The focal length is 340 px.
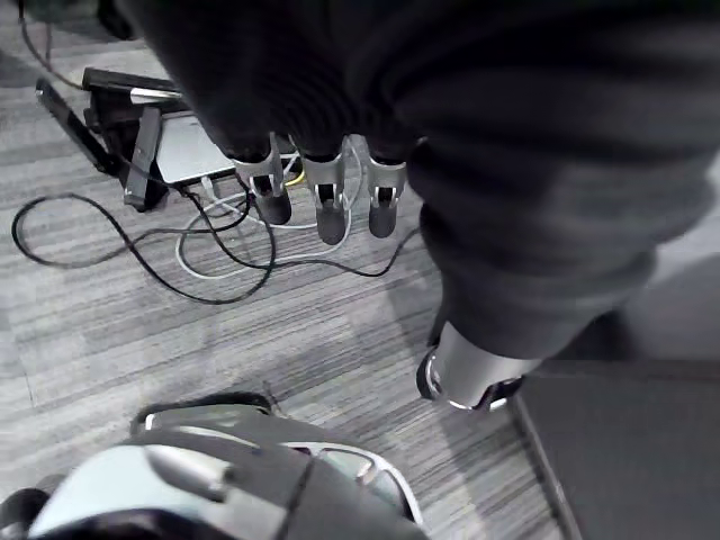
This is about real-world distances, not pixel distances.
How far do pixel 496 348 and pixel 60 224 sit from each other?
2.323 ft

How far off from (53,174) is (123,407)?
1.308 feet

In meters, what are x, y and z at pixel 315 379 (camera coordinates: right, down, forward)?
(-0.096, 0.172, 0.595)

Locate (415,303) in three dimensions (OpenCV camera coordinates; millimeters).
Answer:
(92, 44, 687)

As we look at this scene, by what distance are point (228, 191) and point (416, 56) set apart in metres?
0.655

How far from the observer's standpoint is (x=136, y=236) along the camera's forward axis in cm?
57.4

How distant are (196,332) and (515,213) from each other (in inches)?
23.79

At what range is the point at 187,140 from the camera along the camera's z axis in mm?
594

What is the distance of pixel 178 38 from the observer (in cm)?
6.1

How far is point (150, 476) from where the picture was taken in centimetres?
15.0

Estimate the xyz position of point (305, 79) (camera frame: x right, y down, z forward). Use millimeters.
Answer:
(-13, -40, 67)

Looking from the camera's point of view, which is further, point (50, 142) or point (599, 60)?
point (50, 142)

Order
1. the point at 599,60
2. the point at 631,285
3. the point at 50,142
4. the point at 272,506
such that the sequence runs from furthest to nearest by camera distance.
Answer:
the point at 50,142 → the point at 272,506 → the point at 631,285 → the point at 599,60

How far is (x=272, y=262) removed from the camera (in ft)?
2.071

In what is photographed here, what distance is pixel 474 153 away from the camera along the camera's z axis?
0.058 m

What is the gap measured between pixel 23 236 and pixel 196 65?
0.689m

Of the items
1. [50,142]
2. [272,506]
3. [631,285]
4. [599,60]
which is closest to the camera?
[599,60]

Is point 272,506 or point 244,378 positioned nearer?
point 272,506

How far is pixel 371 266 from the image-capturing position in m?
0.683

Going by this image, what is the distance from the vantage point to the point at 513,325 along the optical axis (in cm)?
8.6

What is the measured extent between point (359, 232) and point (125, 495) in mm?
590

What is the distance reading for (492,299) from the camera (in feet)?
0.271
